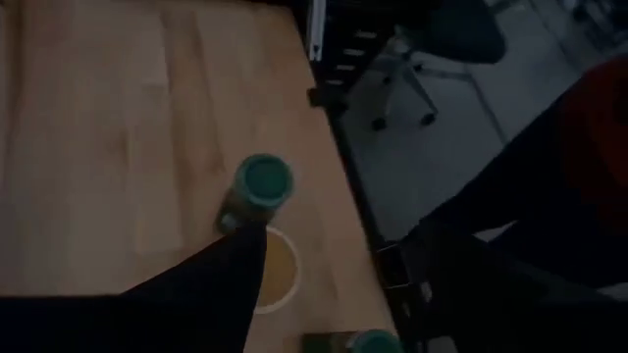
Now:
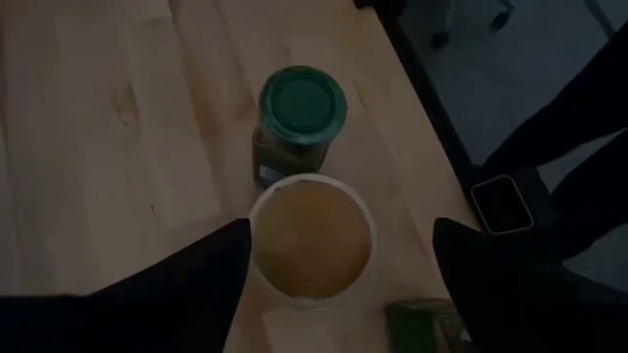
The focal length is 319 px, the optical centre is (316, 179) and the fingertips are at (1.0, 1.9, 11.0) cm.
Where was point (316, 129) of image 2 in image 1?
[272, 198]
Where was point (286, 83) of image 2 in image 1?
[256, 164]
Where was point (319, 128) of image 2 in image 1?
[274, 197]
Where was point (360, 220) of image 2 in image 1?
[292, 261]
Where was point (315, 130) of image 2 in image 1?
[271, 198]
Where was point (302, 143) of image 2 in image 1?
[261, 205]
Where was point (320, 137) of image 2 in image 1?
[273, 203]
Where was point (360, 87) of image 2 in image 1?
[305, 167]
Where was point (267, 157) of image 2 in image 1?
[232, 210]
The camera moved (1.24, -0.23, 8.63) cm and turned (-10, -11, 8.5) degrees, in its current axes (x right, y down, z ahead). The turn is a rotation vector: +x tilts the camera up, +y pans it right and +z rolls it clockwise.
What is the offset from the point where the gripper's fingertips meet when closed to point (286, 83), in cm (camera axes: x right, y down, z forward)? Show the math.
Match in image 1: (256, 164)
Lens distortion: small
Corrected for the turn = (256, 164) rotated by (10, 11, -8.5) degrees = (312, 113)
Parallax in y = 113 − 83 = 30 px
Pixels from centre = 113 − 179 = -66 px
Depth = (focal length × move down − pixels from centre × move ahead) ÷ parallax = (319 × (-0.23) − (-66) × 8.63) ÷ 30 = (-73.37 − (-569.58)) ÷ 30 = 496.21 ÷ 30 = 16.5 cm
Right of the camera = (x − centre x) × depth ÷ focal length = (286 − 316) × 16.5 ÷ 319 = -1.6 cm
Down from the camera = (y − centre y) × depth ÷ focal length = (83 − 179) × 16.5 ÷ 319 = -5.0 cm
From the fingertips = (right, down, depth) − fingertips = (-1.6, -5.0, 16.5) − (1.0, 1.9, 11.0) = (-2.6, -6.9, 5.5) cm
Between the fingers? no
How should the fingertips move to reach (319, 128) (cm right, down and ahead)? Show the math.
Match in image 1: (274, 197)
Lens distortion: small
Corrected for the turn = (274, 197) rotated by (10, 11, -8.5) degrees = (334, 143)
Parallax in x = 334 − 319 = 15 px
Pixels from centre = 334 − 316 = 18 px
Depth = (focal length × move right − pixels from centre × move ahead) ÷ parallax = (319 × 1.24 − 18 × 8.63) ÷ 15 = (395.56 − 155.34) ÷ 15 = 240.22 ÷ 15 = 16.0 cm
Right of the camera = (x − centre x) × depth ÷ focal length = (319 − 316) × 16.0 ÷ 319 = 0.2 cm
Down from the camera = (y − centre y) × depth ÷ focal length = (128 − 179) × 16.0 ÷ 319 = -2.6 cm
From the fingertips = (right, down, depth) − fingertips = (0.2, -2.6, 16.0) − (1.0, 1.9, 11.0) = (-0.8, -4.5, 5.0) cm
Between the fingers? no
